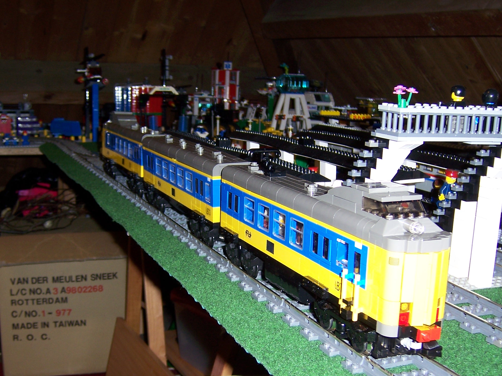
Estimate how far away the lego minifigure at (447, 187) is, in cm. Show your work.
Endpoints: (452, 169), (441, 201)
True size: about 3.4 cm
Size in the image = sqrt((452 - 441)^2 + (201 - 169)^2) = 34 px
Focal length: about 670 px
Distance from the camera = focal length * true size / size in the image = 670 * 3.4 / 34 = 67.0 cm
